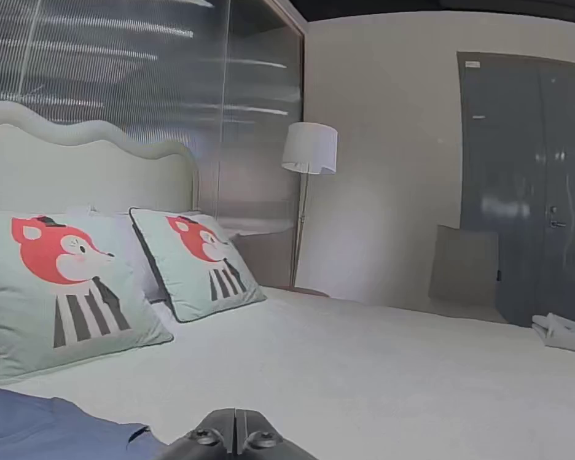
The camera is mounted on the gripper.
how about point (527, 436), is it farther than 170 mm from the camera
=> yep
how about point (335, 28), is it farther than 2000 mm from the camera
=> yep
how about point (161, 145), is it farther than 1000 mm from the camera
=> yep
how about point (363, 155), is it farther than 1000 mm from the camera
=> yep
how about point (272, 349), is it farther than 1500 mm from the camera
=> nope
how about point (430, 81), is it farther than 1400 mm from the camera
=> yep
